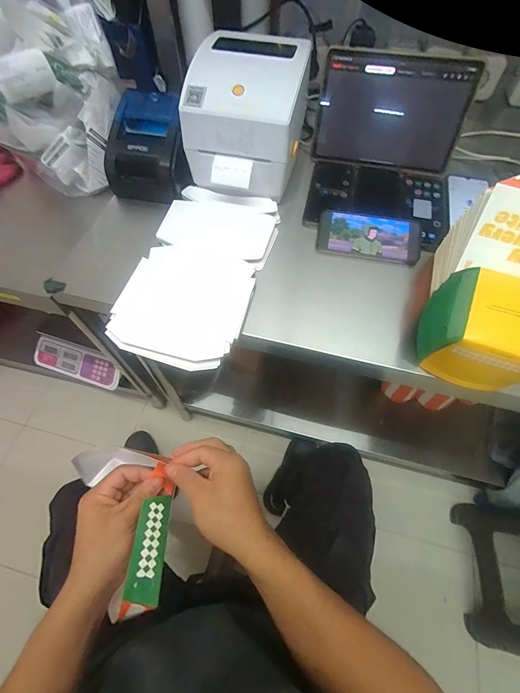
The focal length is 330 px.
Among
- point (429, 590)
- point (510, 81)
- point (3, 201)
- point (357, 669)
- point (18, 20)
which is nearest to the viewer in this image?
point (357, 669)

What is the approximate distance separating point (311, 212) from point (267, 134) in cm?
14.3

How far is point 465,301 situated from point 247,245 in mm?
316

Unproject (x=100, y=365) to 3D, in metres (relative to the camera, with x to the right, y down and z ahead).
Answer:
(-0.523, 0.062, 1.063)

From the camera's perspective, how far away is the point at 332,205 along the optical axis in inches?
22.22

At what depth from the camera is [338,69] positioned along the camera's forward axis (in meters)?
0.543

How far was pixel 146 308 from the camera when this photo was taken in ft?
1.520

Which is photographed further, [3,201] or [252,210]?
[3,201]

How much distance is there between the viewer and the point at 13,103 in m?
0.490

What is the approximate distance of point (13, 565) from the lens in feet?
3.314

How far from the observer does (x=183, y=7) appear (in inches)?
23.44

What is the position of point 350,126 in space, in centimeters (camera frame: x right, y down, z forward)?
(16.2, -39.7, 58.6)

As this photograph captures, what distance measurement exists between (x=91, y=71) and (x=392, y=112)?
504 mm

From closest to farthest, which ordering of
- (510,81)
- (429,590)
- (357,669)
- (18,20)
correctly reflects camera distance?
(357,669) < (18,20) < (510,81) < (429,590)

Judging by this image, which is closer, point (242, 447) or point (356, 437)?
point (356, 437)

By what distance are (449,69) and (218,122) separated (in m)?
0.380

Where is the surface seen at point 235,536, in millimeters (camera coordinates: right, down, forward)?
(-25, 189, 323)

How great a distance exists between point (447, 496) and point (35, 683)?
114.6 cm

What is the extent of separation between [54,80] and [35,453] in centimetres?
114.9

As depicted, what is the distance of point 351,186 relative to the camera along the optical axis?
1.923ft

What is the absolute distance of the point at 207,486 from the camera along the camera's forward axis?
35.0cm

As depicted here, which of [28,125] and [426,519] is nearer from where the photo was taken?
[28,125]

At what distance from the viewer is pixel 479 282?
1.166 ft
